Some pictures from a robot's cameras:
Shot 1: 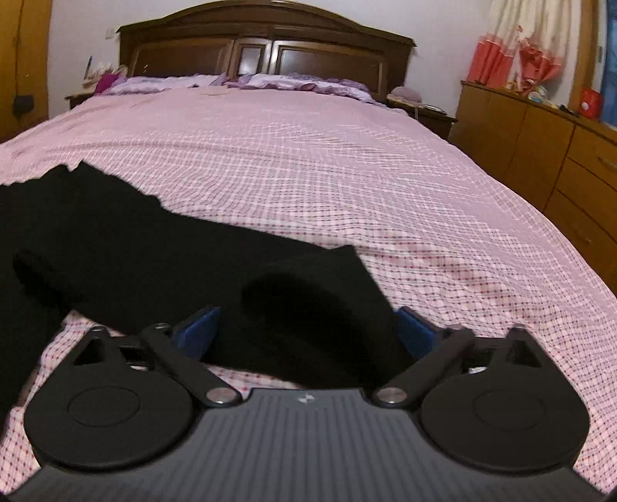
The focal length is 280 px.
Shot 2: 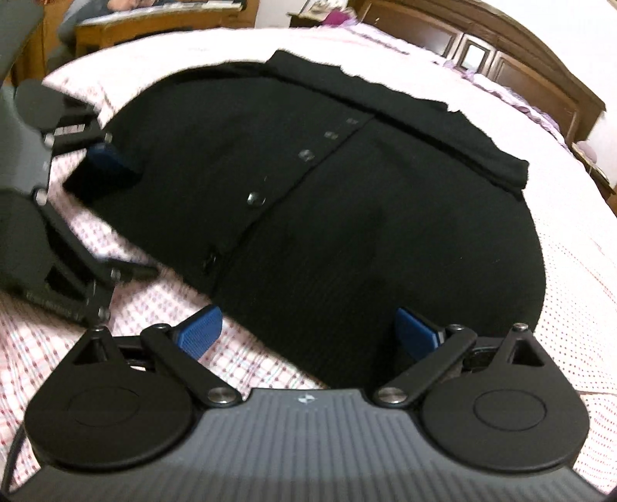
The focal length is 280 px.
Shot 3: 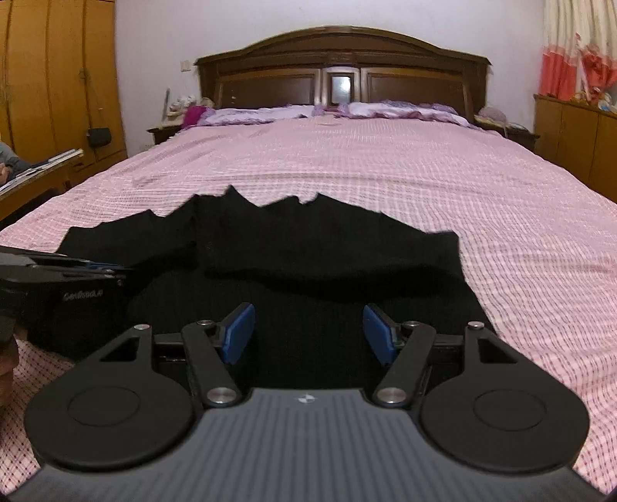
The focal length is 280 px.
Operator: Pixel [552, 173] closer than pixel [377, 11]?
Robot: yes
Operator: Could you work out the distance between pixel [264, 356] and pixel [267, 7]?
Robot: approximately 2.318 m
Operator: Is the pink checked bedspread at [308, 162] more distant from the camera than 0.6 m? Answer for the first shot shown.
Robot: no
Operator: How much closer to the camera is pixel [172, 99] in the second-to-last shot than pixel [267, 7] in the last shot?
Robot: 1.340 m
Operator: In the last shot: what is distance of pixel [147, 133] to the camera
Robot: approximately 2.222 m
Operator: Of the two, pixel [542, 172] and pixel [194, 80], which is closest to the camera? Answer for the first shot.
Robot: pixel [542, 172]
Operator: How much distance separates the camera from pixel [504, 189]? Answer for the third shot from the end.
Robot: approximately 0.475 m
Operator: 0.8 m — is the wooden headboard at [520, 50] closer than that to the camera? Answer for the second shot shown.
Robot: no
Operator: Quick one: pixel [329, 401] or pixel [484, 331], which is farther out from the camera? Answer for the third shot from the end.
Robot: pixel [484, 331]
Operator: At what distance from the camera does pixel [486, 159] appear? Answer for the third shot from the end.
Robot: approximately 1.519 m
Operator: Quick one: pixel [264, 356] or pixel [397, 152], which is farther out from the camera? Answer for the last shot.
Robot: pixel [397, 152]
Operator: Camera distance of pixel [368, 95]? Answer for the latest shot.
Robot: approximately 1.730 m
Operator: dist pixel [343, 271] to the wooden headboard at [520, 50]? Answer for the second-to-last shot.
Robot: approximately 2.315 m
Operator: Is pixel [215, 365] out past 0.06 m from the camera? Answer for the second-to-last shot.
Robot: yes
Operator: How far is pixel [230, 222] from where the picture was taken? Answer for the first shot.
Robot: approximately 0.245 m
